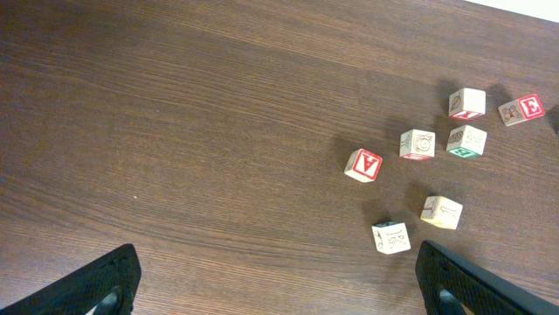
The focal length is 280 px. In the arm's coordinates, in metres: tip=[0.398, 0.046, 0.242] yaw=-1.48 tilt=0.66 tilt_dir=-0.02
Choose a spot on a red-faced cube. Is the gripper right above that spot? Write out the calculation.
Red-faced cube: at (522, 109)
Where the gripper would land: (260, 227)
Error right in the picture ≈ 0.339 m
Error up in the picture ≈ 0.154 m
Picture right, in the arm's axes = (cos(yaw), sin(yaw)) = (cos(-1.48), sin(-1.48)) = (0.091, -0.996)
Picture up, in the arm's axes = (-sin(yaw), cos(yaw)) = (0.996, 0.091)
Move = error right · picture right + error up · picture up = 0.339 · (0.091, -0.996) + 0.154 · (0.996, 0.091) = (0.184, -0.324) m
New position = tip + move = (0.398, 0.046) + (0.184, -0.324) = (0.582, -0.278) m
Length of the move = √(0.184² + (-0.324)²) = 0.373 m
Lined up (within 0.02 m)? 0.373 ≥ 0.02, so no
